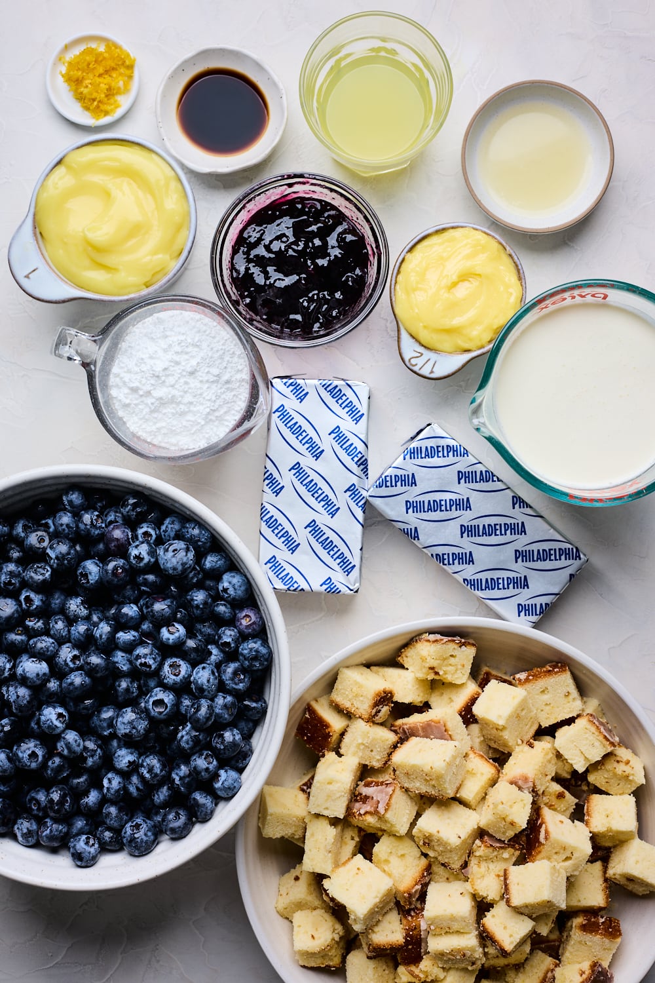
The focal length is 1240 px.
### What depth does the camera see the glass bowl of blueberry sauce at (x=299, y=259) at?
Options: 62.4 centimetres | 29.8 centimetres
62.4 centimetres

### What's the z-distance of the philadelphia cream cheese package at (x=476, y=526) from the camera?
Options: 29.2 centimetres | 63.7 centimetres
63.7 centimetres

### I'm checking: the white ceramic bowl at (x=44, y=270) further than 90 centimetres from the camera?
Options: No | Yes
No

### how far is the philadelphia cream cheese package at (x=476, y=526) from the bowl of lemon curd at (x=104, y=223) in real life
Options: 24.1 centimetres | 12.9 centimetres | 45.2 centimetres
24.1 centimetres

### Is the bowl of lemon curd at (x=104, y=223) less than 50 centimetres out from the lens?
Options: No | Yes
No

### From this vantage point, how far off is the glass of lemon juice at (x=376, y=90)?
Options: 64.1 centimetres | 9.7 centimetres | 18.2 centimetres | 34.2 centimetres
64.1 centimetres

